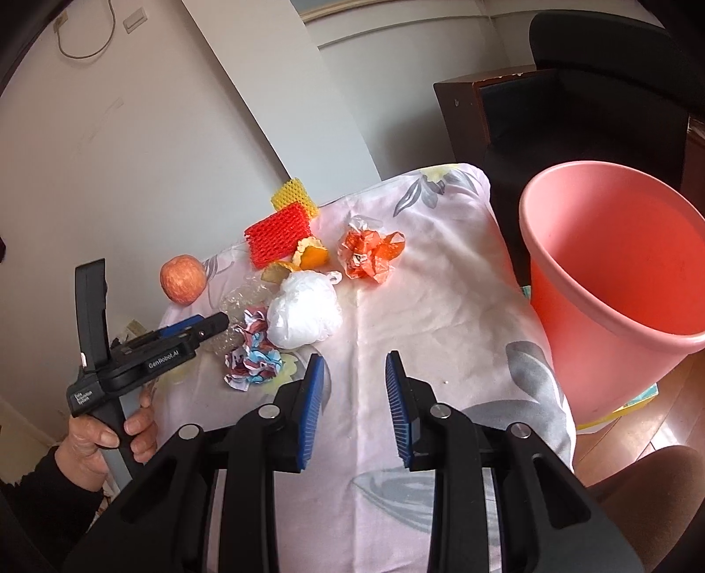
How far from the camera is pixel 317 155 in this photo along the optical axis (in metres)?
0.78

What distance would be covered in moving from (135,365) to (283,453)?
0.503 feet

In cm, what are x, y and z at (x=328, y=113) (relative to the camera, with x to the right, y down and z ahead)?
(-7.9, -54.5, 70.7)

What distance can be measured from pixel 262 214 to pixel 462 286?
3.004 feet

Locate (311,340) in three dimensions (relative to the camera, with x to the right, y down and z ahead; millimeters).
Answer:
(-33, 39, 205)

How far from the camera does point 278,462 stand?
6.6 cm

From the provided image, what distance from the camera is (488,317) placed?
0.556 ft

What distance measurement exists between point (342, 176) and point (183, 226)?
2.065ft

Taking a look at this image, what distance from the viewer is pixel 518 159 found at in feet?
1.73

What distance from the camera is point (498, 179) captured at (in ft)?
1.98

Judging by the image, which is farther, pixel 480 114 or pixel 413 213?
pixel 480 114

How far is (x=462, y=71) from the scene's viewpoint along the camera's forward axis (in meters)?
0.89

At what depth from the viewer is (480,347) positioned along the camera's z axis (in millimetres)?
161

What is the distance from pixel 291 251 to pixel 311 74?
655 mm

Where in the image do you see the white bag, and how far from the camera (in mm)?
(304, 313), 194 mm

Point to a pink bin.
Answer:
(617, 282)

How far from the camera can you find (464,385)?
15.1cm

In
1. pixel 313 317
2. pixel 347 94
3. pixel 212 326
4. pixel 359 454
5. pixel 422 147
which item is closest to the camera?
pixel 359 454

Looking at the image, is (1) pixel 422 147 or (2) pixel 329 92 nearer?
(2) pixel 329 92
